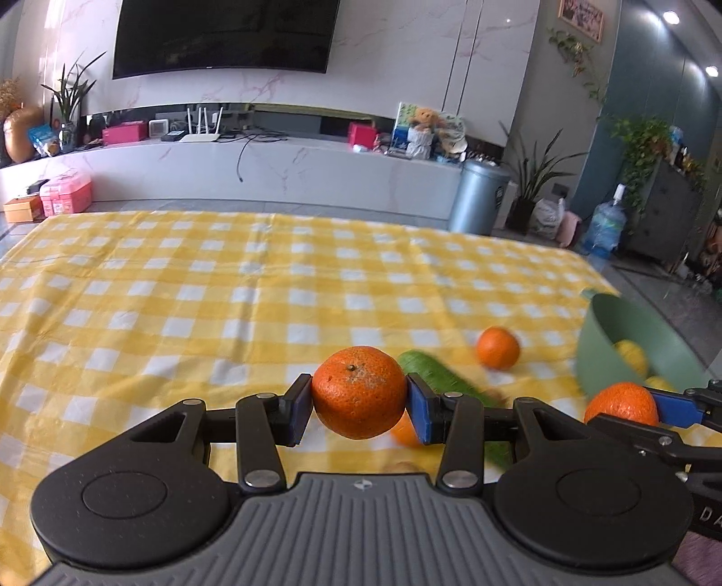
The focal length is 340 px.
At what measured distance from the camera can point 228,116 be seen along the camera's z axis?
1.51 meters

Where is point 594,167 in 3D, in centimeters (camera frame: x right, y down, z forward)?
(177.5, -102.1, 199.3)

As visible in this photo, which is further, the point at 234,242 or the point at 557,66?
the point at 557,66

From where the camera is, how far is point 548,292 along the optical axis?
0.48m

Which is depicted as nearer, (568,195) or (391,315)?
(391,315)

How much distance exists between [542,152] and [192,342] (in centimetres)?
235.5

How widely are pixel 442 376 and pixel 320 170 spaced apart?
4.995ft

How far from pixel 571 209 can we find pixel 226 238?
2.61 m

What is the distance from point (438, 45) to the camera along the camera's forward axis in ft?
4.76

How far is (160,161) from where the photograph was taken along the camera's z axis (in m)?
1.37

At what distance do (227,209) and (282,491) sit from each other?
1.60 m

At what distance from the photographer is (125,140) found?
1.36 m

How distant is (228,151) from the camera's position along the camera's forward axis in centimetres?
142.4

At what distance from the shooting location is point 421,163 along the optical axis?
1643mm

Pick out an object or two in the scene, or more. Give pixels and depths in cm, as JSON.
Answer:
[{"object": "grey bin", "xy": [479, 199], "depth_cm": 154.8}, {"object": "white counter", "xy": [271, 167], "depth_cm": 152.0}]

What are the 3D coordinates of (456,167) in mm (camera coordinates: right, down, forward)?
(510, -734, 1700)

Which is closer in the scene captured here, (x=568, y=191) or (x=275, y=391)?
(x=275, y=391)

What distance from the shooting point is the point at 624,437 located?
0.11m
